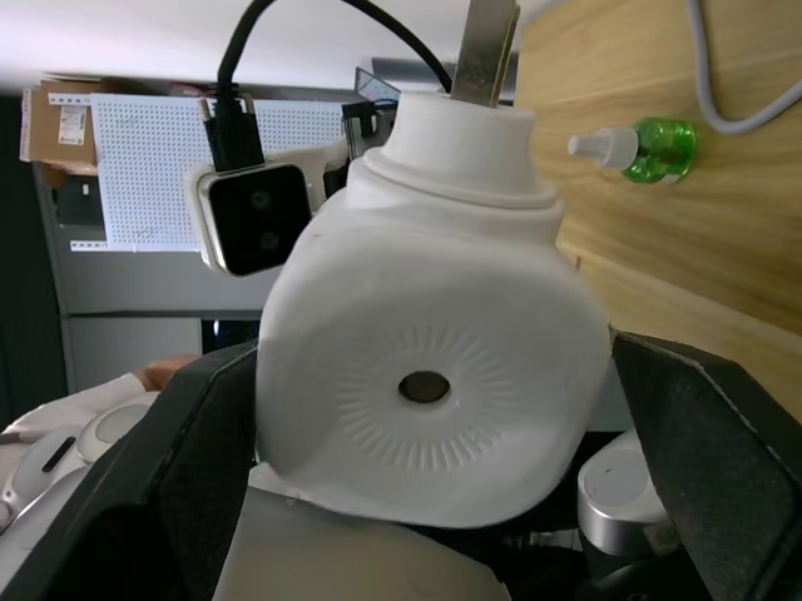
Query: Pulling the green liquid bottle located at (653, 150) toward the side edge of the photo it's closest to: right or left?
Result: right
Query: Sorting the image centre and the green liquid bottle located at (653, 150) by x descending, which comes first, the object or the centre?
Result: the object
